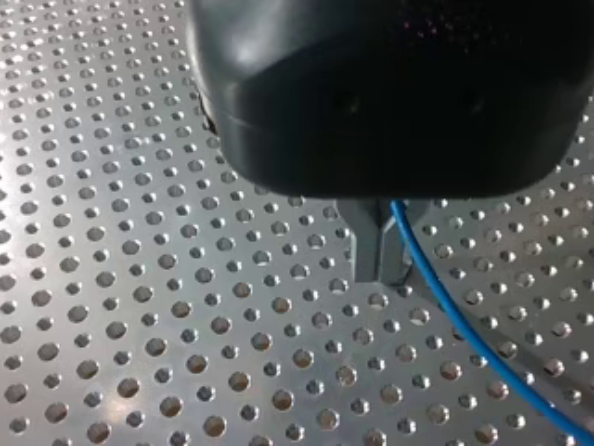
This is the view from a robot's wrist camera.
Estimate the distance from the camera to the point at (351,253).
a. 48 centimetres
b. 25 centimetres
b
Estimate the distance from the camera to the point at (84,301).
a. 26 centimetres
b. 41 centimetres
a
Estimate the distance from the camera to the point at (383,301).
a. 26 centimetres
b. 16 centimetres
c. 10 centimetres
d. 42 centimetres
a
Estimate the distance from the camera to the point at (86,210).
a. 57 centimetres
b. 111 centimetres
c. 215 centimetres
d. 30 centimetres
d
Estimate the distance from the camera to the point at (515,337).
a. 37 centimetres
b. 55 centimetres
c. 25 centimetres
c
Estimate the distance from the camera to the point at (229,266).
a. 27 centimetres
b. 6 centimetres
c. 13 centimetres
a
